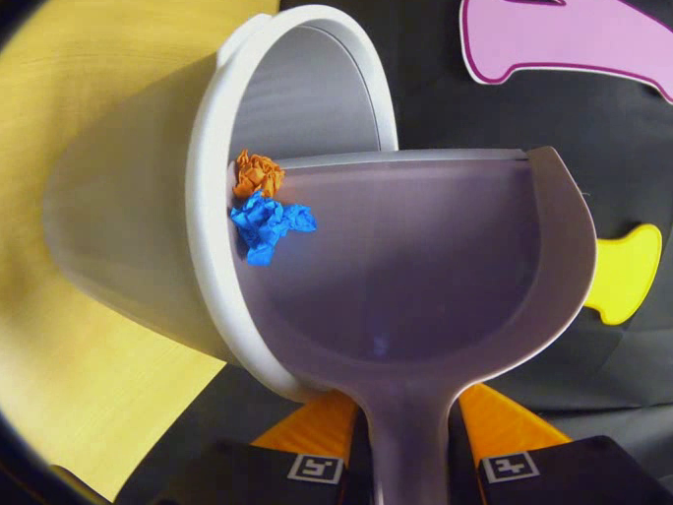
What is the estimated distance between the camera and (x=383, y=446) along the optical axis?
0.085m

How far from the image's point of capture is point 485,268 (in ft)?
0.501

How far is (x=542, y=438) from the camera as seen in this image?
0.065 meters

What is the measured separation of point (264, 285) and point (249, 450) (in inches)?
4.62

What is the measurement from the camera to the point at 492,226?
0.156 metres

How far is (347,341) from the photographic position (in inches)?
6.32

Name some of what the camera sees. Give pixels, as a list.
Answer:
- orange paper wad (257,172)
- blue paper wad (268,223)
- dustpan (415,260)
- garbage bin (287,88)

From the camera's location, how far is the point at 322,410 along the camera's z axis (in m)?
0.107

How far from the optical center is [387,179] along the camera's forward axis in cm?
17.8

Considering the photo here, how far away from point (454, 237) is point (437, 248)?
1.2 cm

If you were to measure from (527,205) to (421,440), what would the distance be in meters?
0.149

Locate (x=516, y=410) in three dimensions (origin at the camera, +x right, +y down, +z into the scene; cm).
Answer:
(6.0, 6.6, 8.6)

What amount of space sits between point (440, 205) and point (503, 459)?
0.146 metres

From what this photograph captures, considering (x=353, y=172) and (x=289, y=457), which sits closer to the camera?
(x=289, y=457)

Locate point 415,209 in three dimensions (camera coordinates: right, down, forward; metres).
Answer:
(0.044, -0.028, 0.171)

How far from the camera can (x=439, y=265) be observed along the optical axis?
0.527 ft
